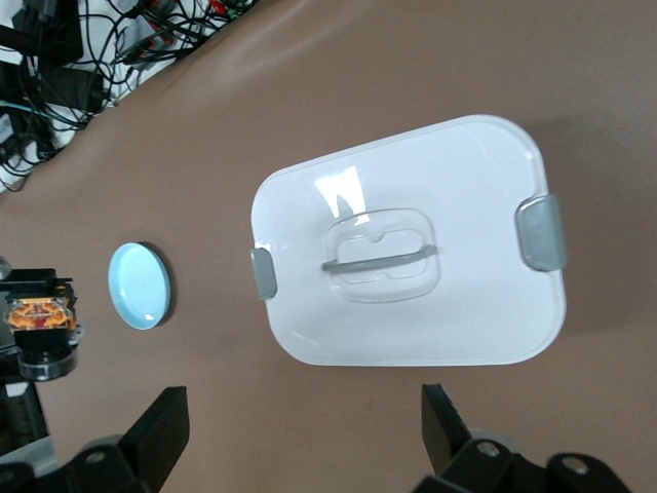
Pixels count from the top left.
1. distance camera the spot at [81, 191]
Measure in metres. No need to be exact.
0.93 metres
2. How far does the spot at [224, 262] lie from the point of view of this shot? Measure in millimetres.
739 millimetres
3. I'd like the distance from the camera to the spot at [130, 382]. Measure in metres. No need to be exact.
0.92 metres
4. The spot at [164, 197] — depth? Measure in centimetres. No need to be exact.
80 centimetres
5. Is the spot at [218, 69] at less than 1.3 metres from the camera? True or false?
true
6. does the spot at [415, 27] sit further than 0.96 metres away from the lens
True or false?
false
